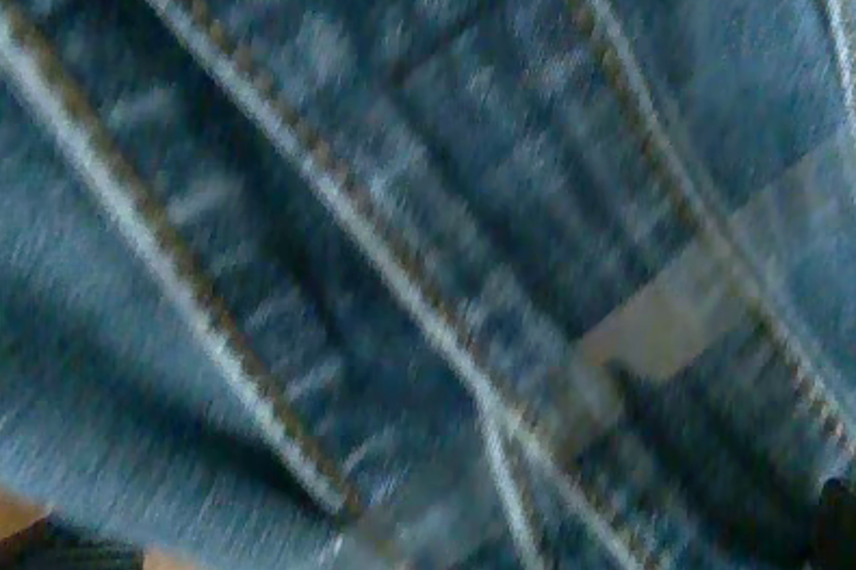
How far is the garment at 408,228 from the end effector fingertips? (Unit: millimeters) That's about 42 millimeters.
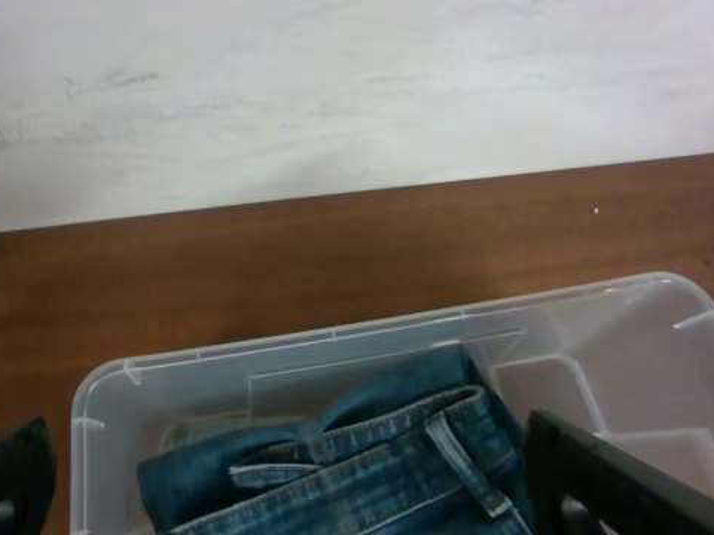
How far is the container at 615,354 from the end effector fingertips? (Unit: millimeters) That's about 369 millimeters.
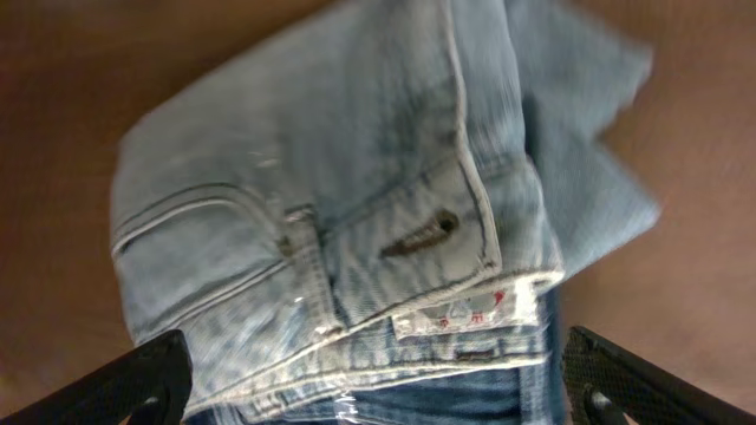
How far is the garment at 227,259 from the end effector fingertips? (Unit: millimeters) That's about 109 millimeters.
